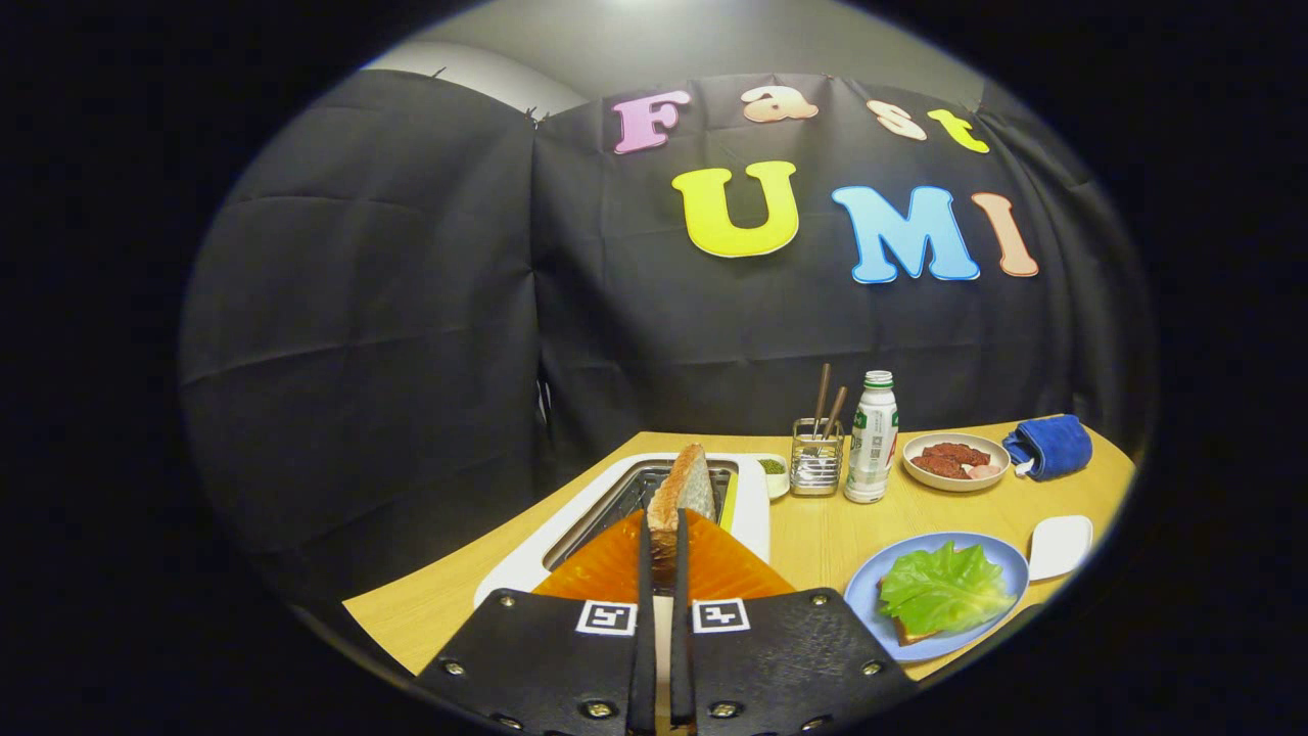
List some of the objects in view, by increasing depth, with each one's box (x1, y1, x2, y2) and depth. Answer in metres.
white tray: [473, 453, 770, 689], 0.153 m
white bottle: [844, 370, 898, 503], 0.357 m
sliced meat: [912, 455, 969, 479], 0.379 m
metal wire utensil holder: [790, 418, 844, 496], 0.436 m
yellow letter: [671, 160, 798, 258], 0.744 m

